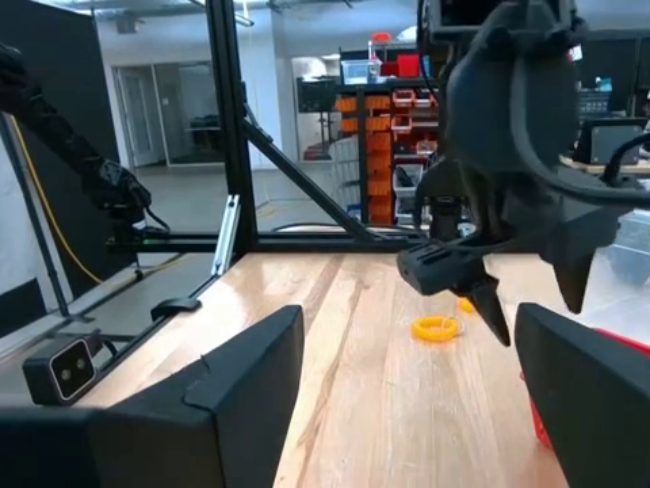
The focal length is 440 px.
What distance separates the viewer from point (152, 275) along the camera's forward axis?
10.358 ft

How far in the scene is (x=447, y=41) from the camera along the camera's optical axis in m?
0.253

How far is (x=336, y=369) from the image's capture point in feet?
1.441

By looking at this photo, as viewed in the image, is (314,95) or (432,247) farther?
(314,95)

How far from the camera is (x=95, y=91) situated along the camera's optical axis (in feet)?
9.570

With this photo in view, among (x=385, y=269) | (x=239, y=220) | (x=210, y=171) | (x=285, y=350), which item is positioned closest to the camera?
(x=285, y=350)

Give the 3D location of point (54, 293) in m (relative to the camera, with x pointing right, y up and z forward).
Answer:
(-1.529, -0.282, 2.622)

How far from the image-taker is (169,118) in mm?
4751

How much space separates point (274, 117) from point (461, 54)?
185.75 inches

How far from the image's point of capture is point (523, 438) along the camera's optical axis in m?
0.326

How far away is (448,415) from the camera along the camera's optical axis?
359 millimetres

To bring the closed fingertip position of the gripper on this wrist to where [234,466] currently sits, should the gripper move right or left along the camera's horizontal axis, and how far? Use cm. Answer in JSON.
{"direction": "left", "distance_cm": 3.4}

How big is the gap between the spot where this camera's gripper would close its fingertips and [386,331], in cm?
40.7

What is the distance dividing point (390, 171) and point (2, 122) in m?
2.045

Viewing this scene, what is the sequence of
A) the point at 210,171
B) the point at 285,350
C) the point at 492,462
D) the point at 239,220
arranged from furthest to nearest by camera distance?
the point at 210,171 > the point at 239,220 > the point at 492,462 > the point at 285,350

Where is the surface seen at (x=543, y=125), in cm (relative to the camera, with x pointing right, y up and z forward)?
(10.7, 5.8, 20.4)

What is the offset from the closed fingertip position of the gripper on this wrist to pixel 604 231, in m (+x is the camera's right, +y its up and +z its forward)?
(0.146, 0.027, 0.138)

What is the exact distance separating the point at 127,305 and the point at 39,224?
64.2 centimetres

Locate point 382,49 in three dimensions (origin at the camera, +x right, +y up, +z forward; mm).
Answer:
(394, 1314, 2937)

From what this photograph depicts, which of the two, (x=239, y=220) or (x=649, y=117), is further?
(x=649, y=117)

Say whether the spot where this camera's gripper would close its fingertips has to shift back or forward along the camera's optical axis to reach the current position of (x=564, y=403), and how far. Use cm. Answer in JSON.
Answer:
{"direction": "back", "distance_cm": 2.7}

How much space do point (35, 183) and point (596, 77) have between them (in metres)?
4.001

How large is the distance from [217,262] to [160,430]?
2.278ft

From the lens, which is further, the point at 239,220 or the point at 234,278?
the point at 239,220

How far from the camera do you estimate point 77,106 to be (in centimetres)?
276.3

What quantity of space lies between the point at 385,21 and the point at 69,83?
9.565 ft

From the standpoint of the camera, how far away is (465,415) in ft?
1.172
